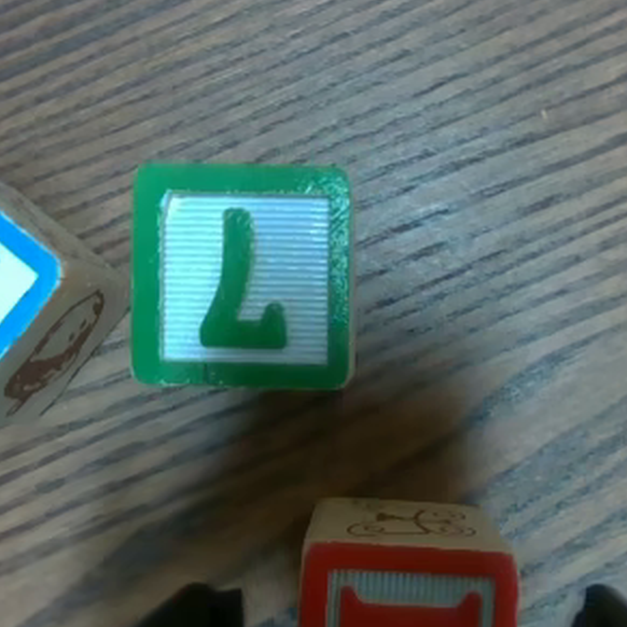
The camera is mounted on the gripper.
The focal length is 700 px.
> Does the right side of the frame lie nearer to the bug-picture cube near <410, 569> than the left side does?
yes
> With x increasing toward the image's left edge, which of the bug-picture cube near <410, 569> or the green-lettered cube near <242, 225> has the smaller x?
the bug-picture cube
